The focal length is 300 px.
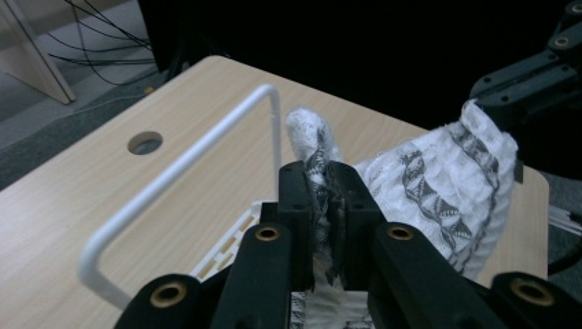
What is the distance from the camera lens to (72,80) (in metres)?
1.57

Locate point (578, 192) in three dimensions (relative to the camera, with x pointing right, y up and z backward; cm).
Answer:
(112.3, -10.9, -115.6)

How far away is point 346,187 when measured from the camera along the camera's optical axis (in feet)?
0.29

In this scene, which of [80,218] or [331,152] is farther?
[80,218]

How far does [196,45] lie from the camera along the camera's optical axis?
136.3 cm

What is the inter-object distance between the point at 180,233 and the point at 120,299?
0.08 metres

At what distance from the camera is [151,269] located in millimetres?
309

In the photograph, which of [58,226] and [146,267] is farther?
[58,226]

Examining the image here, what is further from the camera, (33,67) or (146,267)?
(33,67)

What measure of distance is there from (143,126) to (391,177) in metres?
0.42

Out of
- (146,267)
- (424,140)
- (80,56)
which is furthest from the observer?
(80,56)

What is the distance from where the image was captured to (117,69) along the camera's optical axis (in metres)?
1.65

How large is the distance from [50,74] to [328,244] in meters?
1.71

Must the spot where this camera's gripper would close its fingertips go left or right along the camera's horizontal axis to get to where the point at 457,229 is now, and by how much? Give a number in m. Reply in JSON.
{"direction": "right", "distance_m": 0.058}

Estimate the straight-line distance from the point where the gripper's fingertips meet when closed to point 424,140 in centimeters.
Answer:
7.6

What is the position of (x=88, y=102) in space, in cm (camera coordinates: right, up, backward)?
(-99.8, 30.9, -145.7)

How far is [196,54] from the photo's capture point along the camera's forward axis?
1.39 metres

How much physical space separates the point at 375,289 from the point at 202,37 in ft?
4.80

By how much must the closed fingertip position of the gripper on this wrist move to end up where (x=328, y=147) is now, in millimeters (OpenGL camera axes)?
(7, 15, -17)

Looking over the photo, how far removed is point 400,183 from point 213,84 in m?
0.46

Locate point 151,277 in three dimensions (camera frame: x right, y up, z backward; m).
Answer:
(-0.143, -0.116, -0.304)

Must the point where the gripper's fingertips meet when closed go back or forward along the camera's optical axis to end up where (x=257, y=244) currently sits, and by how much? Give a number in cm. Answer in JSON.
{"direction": "back", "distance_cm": 4.7}

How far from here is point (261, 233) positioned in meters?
0.07

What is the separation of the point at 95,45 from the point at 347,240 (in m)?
2.21

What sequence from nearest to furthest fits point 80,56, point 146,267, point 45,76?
point 146,267 → point 45,76 → point 80,56

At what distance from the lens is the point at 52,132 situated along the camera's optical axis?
1315mm

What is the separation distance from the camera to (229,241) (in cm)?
31.9
